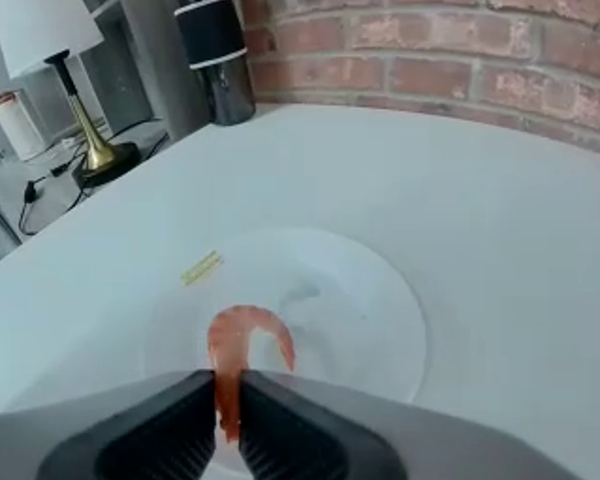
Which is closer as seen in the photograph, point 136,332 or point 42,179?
point 136,332

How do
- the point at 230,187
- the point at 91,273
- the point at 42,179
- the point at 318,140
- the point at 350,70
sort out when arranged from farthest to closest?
1. the point at 42,179
2. the point at 350,70
3. the point at 318,140
4. the point at 230,187
5. the point at 91,273

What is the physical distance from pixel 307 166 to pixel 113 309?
22.6cm

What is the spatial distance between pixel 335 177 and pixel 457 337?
175 millimetres

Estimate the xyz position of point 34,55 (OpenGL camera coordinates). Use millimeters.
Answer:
(-325, 245, -225)

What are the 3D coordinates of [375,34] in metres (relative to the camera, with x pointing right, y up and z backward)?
(0.112, 0.269, -0.340)

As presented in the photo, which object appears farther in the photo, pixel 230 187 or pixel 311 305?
pixel 230 187

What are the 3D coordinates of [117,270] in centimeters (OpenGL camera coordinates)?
(-14.6, -2.6, -19.9)

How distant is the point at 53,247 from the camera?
9.05 inches

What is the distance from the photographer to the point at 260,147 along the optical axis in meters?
0.345

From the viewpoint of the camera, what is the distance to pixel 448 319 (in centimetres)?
15.5

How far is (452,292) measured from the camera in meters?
0.168

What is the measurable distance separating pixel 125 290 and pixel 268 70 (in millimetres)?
436

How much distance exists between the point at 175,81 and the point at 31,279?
0.408 metres

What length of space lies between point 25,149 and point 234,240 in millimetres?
921

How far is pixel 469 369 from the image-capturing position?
133mm

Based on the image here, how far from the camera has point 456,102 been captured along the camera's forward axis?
13.73 inches

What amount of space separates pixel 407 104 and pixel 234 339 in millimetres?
395

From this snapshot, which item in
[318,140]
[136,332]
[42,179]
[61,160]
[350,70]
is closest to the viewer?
[136,332]

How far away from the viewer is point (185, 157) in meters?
0.355

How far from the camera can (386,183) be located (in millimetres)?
259

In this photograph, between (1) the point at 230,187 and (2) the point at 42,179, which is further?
(2) the point at 42,179

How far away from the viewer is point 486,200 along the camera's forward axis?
23.1 cm
